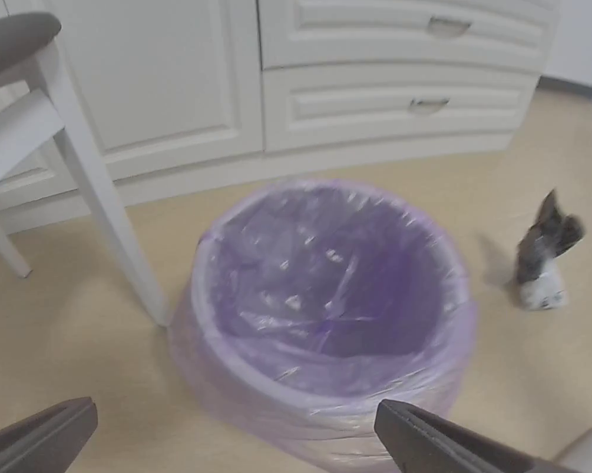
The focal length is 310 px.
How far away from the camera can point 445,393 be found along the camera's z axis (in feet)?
0.634

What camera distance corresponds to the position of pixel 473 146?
849 mm

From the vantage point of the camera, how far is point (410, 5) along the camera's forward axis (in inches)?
19.71

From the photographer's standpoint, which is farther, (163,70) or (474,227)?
(474,227)

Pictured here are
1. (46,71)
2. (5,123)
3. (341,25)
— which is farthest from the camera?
(341,25)

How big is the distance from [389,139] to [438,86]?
0.173 metres

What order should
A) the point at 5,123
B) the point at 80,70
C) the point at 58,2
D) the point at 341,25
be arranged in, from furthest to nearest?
the point at 341,25
the point at 80,70
the point at 58,2
the point at 5,123

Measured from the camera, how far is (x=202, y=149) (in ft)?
1.970

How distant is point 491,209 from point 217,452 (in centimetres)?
76.3

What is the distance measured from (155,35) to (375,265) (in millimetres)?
483

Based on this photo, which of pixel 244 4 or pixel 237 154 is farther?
pixel 237 154

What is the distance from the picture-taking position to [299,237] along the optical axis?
345 mm

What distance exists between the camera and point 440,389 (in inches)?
7.44

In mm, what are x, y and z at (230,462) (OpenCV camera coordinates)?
(-72, 290, 325)

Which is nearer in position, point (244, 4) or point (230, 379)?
point (230, 379)

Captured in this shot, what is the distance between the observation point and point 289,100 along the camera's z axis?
58.6cm

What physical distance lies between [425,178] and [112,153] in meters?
0.727

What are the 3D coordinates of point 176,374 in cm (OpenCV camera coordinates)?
(-17.1, 20.5, 39.8)

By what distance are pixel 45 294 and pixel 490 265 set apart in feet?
2.933

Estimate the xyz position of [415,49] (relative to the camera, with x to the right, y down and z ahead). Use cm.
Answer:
(25.9, -38.2, 57.2)

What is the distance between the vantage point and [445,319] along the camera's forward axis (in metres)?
0.221

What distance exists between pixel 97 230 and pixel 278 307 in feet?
1.603

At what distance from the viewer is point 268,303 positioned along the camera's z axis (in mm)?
348
